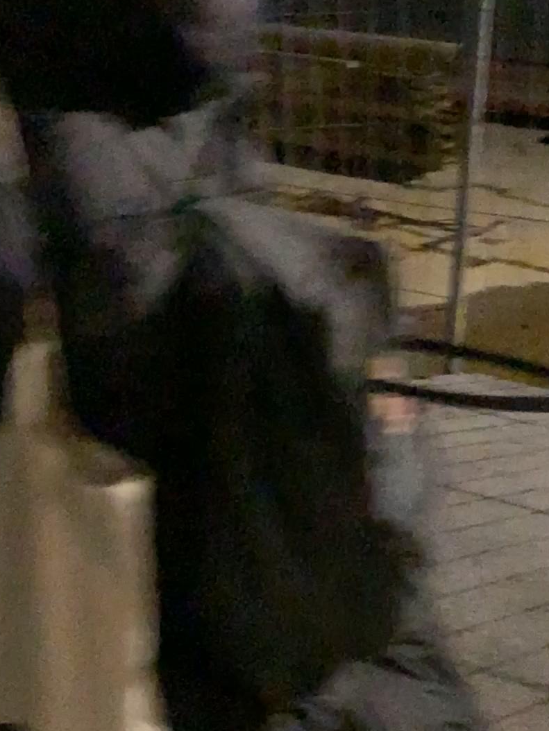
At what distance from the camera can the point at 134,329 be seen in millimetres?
754

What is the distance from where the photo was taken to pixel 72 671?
716 mm

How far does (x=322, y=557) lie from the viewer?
0.85 metres

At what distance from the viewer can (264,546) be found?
2.72 feet

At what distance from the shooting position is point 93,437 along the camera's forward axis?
2.43 feet

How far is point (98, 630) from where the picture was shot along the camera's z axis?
72cm

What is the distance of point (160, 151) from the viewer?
77 centimetres

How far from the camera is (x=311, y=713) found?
35.4 inches

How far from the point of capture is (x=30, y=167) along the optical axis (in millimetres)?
707
